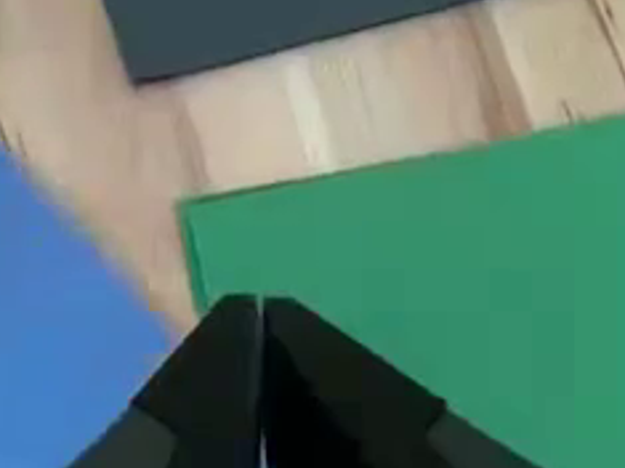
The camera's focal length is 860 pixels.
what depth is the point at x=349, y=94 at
I'd say 0.320m.
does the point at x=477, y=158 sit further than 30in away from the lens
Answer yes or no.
no
